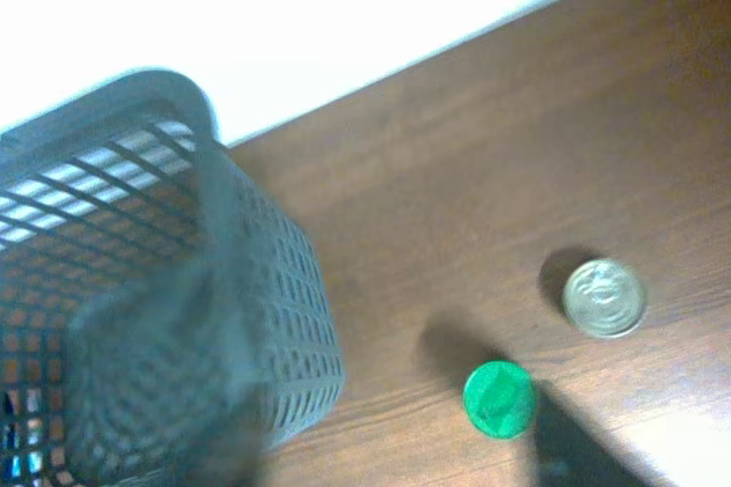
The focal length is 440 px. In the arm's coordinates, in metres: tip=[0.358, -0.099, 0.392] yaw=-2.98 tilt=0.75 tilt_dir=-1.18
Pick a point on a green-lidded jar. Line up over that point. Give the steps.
Green-lidded jar: pixel (497, 390)
Where the gripper would land: (478, 381)
Offset right in the picture ≈ 0.017 m
Offset up in the picture ≈ -0.007 m
Picture right, in the arm's axes = (cos(yaw), sin(yaw)) = (cos(-2.98), sin(-2.98)) = (-0.987, -0.161)
Picture up, in the arm's axes = (-sin(yaw), cos(yaw)) = (0.161, -0.987)
Move = offset right · picture right + offset up · picture up = 0.017 · (-0.987, -0.161) + (-0.007) · (0.161, -0.987) = (-0.018, 0.004) m
New position = tip + move = (0.358, -0.099) + (-0.018, 0.004) = (0.340, -0.095) m
Length of the move = √((-0.018)² + 0.004²) = 0.018 m
Lined up to begin with (within 0.02 m)? 0.018 < 0.02, so yes
